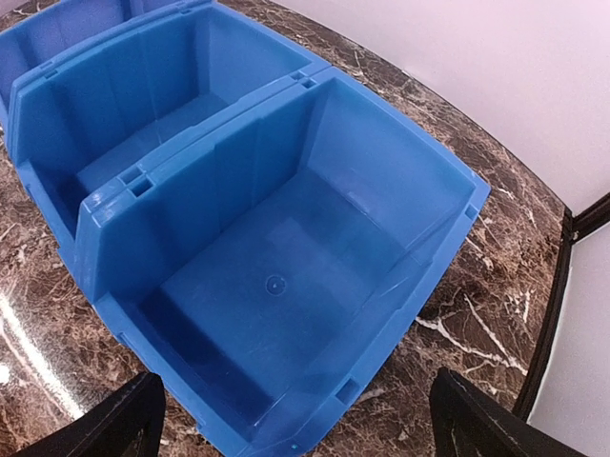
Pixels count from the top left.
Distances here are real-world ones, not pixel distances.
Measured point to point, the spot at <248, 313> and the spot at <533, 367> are 307 millimetres apart.
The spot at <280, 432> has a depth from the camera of 140 millimetres.
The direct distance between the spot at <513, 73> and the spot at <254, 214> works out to 417 millimetres.
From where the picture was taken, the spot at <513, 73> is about 363 millimetres away.
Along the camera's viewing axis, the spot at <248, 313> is 244 millimetres out.
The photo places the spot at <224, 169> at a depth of 203 millimetres.
